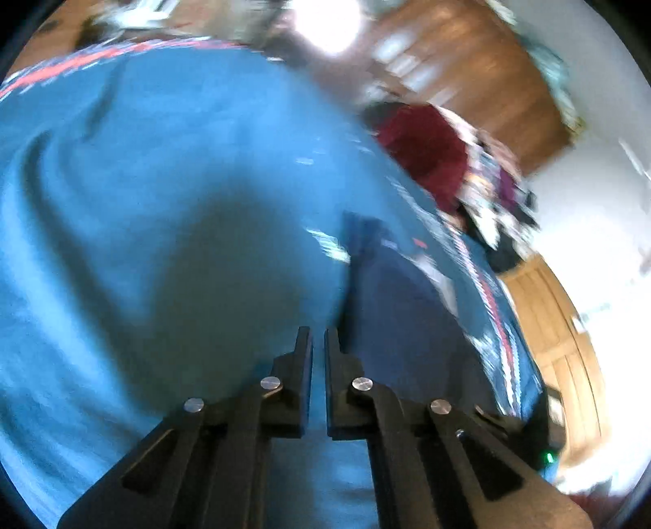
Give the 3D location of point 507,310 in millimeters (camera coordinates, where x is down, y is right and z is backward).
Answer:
(193, 923, -1005)

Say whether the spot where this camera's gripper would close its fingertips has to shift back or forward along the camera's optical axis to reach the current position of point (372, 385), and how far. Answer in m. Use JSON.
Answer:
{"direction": "back", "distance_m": 0.050}

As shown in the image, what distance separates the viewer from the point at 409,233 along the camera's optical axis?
59.1 cm

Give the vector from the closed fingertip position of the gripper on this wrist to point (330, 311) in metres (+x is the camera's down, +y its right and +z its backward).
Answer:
(0.002, 0.006, -0.104)

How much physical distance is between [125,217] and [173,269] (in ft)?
0.172

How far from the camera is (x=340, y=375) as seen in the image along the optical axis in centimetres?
9.3

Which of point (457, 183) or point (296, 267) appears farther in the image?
point (457, 183)

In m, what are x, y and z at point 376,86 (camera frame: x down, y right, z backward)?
(-1.426, 0.400, -1.499)

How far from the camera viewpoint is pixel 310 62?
4.711 ft

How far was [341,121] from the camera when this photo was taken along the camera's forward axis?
744 millimetres

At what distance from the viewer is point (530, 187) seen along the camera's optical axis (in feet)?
5.071

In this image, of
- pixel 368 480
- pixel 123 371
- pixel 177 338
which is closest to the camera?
pixel 123 371

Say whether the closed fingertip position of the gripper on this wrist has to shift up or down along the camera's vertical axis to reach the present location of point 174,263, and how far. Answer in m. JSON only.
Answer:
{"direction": "up", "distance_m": 0.041}

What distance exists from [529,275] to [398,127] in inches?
52.14

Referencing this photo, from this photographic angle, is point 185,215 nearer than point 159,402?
No

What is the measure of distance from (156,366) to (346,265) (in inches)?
9.16

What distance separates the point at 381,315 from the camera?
28.1cm

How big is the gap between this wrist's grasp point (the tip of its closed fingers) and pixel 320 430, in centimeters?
9.1

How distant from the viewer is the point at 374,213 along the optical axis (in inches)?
18.58

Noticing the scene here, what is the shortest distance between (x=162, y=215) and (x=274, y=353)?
0.421ft

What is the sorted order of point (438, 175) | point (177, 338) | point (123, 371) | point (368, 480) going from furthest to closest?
point (438, 175) → point (368, 480) → point (177, 338) → point (123, 371)

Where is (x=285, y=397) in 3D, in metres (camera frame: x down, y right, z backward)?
(0.043, -0.013, -0.077)

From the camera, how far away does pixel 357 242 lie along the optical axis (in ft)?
1.147

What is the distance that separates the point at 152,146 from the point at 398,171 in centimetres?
101.9

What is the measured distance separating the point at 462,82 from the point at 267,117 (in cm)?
203.1

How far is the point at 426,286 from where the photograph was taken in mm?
443

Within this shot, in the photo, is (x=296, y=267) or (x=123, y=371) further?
(x=296, y=267)
